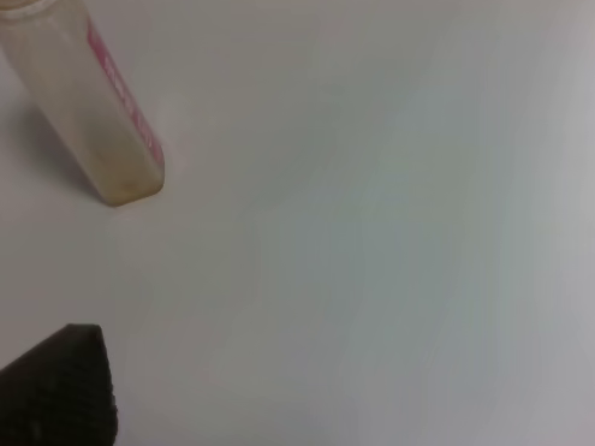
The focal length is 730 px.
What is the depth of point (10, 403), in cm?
9.1
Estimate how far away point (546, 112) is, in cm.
46.2
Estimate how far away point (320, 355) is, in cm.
36.9
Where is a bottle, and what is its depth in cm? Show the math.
Position in the image: (84, 83)
Edge pixels: (33, 98), (110, 55)
Apparent size = √((110 - 33)² + (98 - 55)²) = 88 px
True size ≈ 4.2 cm
Distance from the camera = focal length × true size / apparent size = 730 × 4.2 / 88 = 34.8 cm
